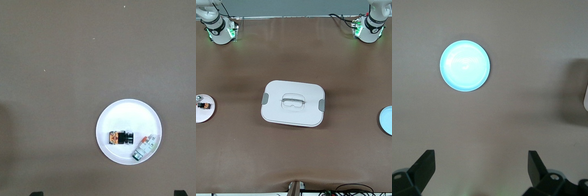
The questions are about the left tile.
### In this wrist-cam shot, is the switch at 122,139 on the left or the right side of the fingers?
right

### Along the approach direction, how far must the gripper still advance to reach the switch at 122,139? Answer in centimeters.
43.6

